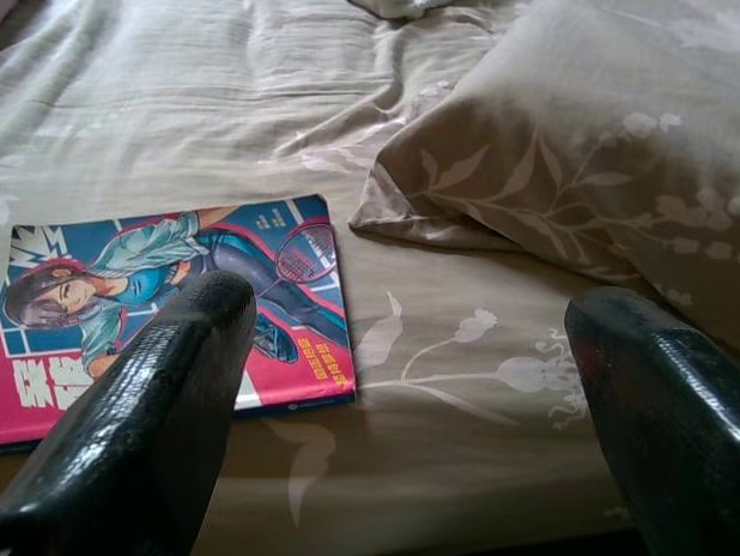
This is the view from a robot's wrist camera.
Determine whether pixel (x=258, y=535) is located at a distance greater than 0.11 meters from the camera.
yes
